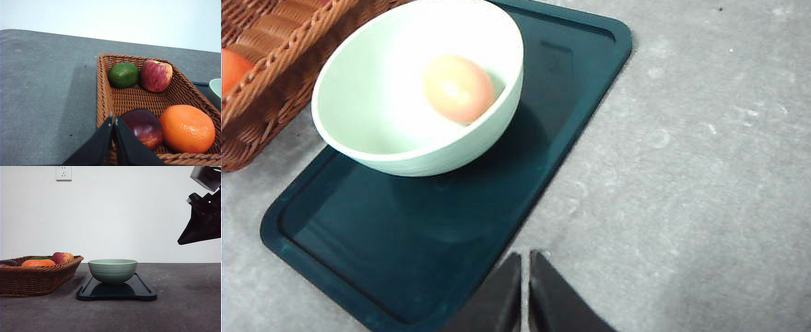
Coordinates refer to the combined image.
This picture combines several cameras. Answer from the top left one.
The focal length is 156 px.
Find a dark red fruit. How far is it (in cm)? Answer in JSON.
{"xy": [145, 127], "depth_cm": 19.7}
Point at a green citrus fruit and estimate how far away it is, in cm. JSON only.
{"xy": [124, 74], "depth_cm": 33.7}
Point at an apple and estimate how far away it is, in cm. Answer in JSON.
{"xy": [156, 75], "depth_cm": 33.6}
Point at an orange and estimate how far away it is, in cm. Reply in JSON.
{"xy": [187, 128], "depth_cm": 21.0}
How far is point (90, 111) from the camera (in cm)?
30.6
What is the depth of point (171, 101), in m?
0.347
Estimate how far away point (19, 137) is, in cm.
23.6
